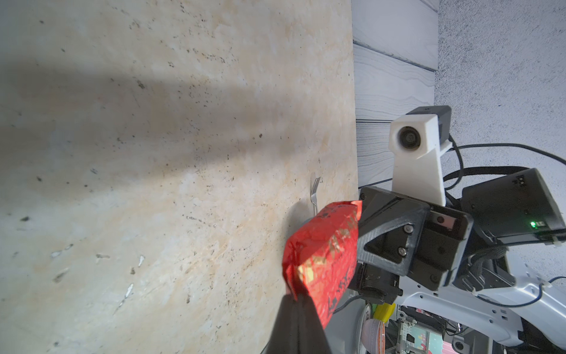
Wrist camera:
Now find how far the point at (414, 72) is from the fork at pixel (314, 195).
approximately 447mm
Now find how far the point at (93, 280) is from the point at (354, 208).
approximately 188mm
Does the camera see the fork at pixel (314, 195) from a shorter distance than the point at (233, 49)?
no
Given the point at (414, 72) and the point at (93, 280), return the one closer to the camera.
the point at (93, 280)
